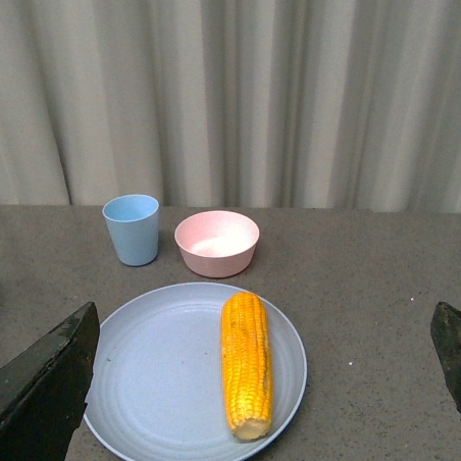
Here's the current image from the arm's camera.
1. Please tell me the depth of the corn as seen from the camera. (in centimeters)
37 cm
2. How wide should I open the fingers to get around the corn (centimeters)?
5 cm
